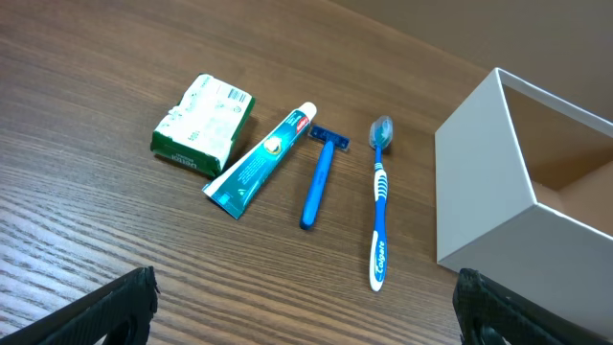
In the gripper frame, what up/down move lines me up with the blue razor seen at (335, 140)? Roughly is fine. 4cm down.
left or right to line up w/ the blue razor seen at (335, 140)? Right.
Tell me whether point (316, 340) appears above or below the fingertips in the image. Below.
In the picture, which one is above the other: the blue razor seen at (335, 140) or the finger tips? The blue razor seen at (335, 140).
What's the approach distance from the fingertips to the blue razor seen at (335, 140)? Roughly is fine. 23cm.
